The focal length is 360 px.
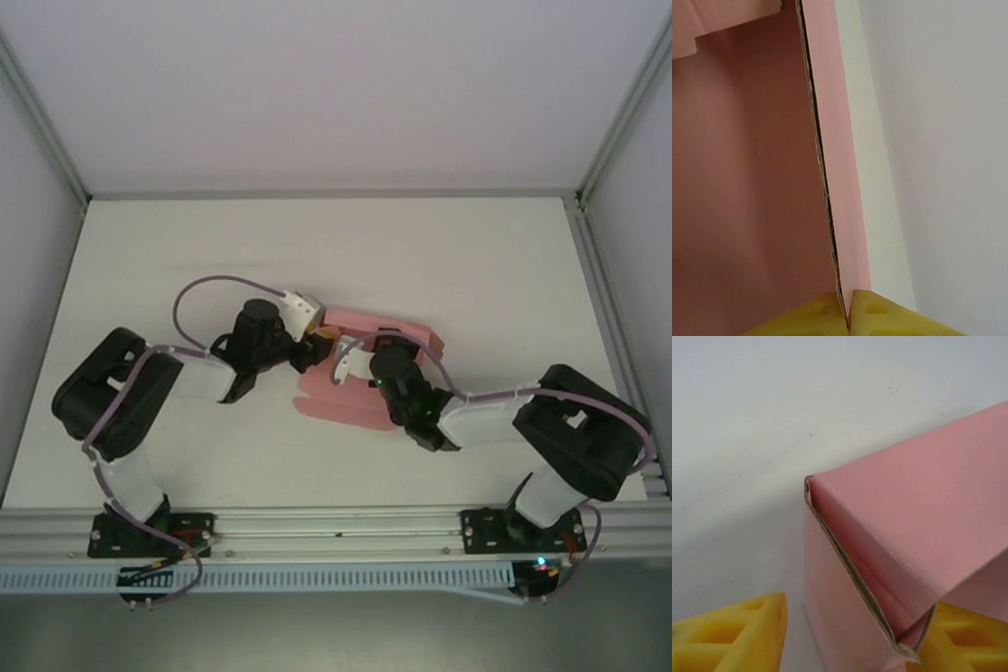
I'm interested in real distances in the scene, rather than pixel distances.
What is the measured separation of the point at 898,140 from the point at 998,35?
0.596ft

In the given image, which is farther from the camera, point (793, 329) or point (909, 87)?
point (909, 87)

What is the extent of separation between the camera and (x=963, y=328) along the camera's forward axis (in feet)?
1.815

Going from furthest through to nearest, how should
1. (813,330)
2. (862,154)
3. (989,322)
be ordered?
1. (989,322)
2. (862,154)
3. (813,330)

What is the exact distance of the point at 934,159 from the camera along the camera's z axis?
1.632ft

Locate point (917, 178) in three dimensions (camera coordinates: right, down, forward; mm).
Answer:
(112, 15, 514)

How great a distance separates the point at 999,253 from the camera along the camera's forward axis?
1.633 ft

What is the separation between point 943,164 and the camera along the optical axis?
1.622ft

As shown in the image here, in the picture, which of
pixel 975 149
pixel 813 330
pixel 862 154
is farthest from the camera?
pixel 975 149

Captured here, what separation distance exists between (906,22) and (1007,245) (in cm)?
33.3

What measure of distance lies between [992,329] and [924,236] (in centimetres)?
17.8

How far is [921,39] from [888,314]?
44.0 cm

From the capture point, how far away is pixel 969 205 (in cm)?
49.6

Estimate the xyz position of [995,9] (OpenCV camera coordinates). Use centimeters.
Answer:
(18.4, -18.8, 41.7)

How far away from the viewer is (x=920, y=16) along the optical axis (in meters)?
0.450

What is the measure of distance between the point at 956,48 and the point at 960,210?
0.221 m

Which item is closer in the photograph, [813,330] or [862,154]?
[813,330]

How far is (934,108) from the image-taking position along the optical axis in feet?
1.568

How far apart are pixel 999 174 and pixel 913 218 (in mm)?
139

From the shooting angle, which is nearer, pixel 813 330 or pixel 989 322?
pixel 813 330

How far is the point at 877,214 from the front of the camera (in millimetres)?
443

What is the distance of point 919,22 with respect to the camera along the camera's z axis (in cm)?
45.2

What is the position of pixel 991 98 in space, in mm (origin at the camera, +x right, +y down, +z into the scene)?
(191, -88, 447)
